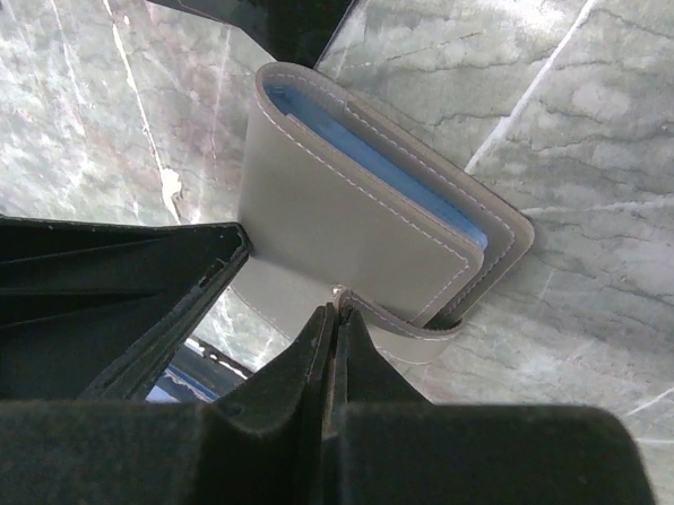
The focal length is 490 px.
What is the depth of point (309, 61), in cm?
12.6
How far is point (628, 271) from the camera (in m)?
0.113
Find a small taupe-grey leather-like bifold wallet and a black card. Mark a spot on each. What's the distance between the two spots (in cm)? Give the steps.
Small taupe-grey leather-like bifold wallet: pixel (382, 233), depth: about 13.1 cm
Black card: pixel (290, 15), depth: about 12.0 cm
Offset across the image: about 5.8 cm
Depth offset = 13.1 - 12.0 = 1.1 cm
Straight-line distance = sqrt(offset across the image^2 + depth offset^2) = sqrt(5.8^2 + 1.1^2) = 5.9 cm
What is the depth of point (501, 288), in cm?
13.8
